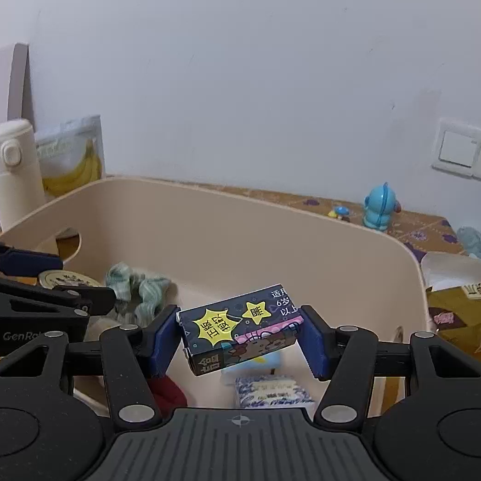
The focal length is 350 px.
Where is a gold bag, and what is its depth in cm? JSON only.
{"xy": [478, 316], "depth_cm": 23.8}
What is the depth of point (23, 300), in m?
0.132
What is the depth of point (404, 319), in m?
0.202
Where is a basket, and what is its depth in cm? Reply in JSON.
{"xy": [243, 224], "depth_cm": 29.2}
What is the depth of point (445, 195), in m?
0.528
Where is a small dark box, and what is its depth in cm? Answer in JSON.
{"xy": [241, 334], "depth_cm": 12.2}
